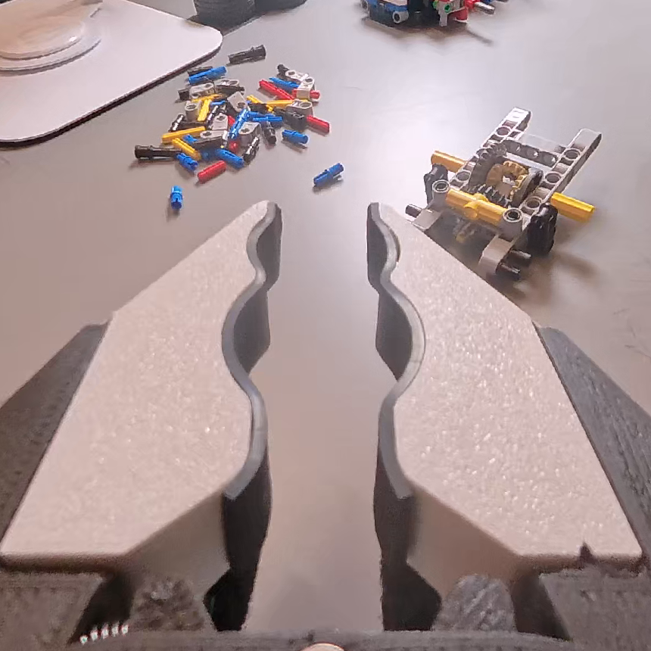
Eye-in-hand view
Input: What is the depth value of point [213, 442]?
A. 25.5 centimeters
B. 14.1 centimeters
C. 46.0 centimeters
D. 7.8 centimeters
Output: D. 7.8 centimeters
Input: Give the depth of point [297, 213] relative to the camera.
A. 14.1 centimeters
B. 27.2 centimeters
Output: B. 27.2 centimeters
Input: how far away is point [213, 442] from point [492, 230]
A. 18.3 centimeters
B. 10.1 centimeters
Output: A. 18.3 centimeters
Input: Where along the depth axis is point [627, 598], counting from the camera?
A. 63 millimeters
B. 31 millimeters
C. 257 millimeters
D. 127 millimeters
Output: A. 63 millimeters
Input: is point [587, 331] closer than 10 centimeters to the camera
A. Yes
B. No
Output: B. No
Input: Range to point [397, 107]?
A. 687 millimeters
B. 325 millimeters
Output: B. 325 millimeters
